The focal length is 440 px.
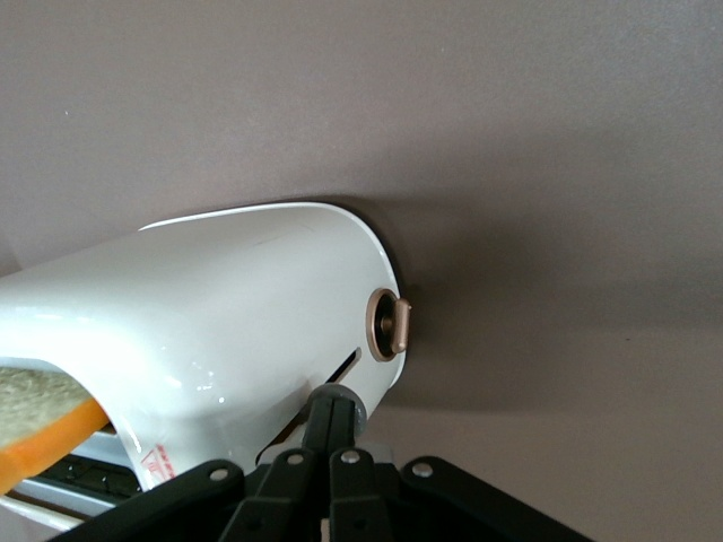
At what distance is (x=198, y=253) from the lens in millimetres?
187

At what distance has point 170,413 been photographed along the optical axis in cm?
13.9

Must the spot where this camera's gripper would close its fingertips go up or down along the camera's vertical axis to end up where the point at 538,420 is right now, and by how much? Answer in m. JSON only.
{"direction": "down", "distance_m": 0.037}

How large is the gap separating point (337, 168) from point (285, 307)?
11.4 cm

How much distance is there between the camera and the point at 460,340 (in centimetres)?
26.5

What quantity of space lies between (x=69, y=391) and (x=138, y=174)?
0.685 feet

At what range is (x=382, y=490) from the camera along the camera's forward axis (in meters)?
0.097

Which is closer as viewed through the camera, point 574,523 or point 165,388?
point 165,388

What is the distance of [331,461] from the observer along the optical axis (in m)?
0.107

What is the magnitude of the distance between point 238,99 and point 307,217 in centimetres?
10.0

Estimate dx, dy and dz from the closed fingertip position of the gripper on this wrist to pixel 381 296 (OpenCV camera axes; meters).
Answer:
(0.018, -0.040, 0.076)

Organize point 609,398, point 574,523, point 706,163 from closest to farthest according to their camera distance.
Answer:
point 706,163
point 609,398
point 574,523

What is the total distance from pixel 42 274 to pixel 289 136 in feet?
0.486

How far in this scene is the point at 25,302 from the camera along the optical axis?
0.169m

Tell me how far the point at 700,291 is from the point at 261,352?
0.203 metres

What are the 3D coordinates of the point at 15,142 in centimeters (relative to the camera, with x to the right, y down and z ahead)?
(-30.8, -11.3, 37.8)

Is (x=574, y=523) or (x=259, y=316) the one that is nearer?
(x=259, y=316)

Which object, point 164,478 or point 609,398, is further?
point 609,398

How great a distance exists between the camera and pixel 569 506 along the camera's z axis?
0.273 metres

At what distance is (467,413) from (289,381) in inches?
6.24

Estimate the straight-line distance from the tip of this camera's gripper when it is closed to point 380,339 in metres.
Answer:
0.075

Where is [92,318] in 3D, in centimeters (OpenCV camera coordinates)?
(-9.5, 1.6, 14.9)

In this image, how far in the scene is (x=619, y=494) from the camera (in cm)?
25.7

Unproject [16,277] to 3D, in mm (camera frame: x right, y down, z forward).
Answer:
(-162, 2, 199)

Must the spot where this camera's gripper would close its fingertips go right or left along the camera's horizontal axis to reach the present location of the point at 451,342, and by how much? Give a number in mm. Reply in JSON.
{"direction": "right", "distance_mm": 62}

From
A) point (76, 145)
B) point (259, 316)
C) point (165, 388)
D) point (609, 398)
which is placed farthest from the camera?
point (76, 145)

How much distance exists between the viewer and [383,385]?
0.242 m
